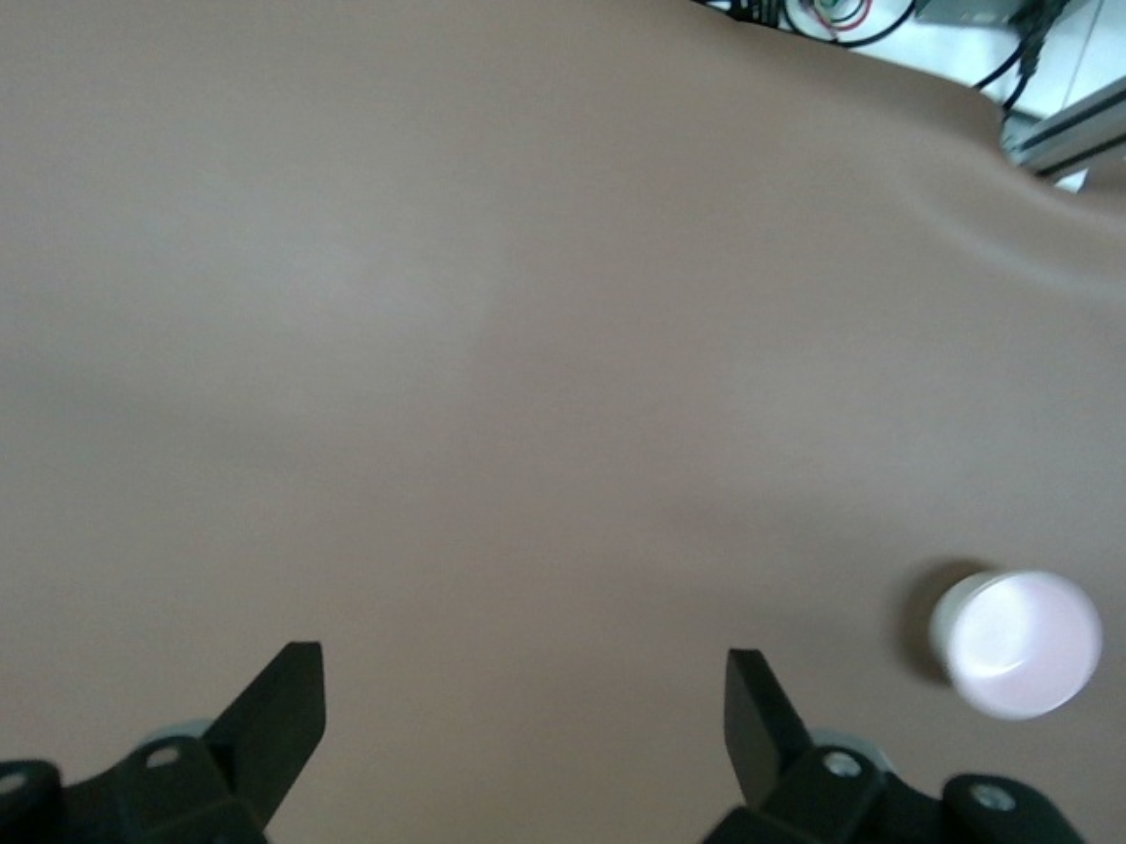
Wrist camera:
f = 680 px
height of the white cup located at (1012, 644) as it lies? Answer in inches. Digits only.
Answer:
2.0
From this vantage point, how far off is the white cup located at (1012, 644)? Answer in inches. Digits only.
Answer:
22.0
